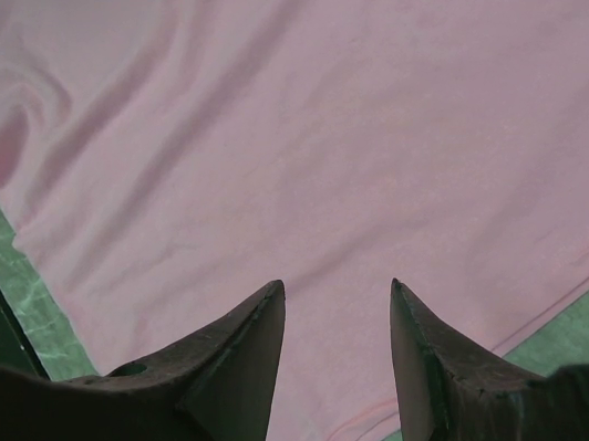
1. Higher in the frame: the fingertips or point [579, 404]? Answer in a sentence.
The fingertips are higher in the frame.
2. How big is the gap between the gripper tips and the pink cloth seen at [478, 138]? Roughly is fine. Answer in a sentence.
The gap between the jaw tips and the pink cloth seen at [478, 138] is about 17 centimetres.
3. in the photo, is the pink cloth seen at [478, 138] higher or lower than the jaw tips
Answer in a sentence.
The pink cloth seen at [478, 138] is higher in the photo.
